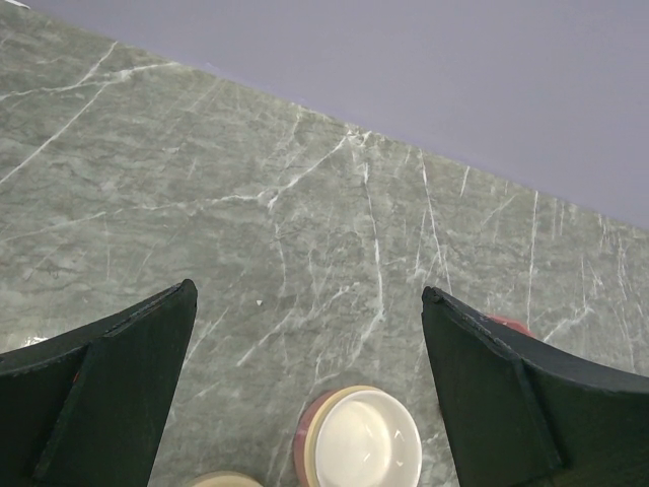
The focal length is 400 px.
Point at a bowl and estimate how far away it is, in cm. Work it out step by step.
Pixel: (357, 436)
Opposite edges: (295, 436), (419, 436)
Apparent size = 419 - 295 = 124 px
True size ≈ 11.8 cm
Distance from the camera = focal length * true size / apparent size = 400 * 11.8 / 124 = 38.1 cm
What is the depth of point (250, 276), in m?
0.422
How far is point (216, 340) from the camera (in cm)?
38.7
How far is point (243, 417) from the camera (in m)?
0.373
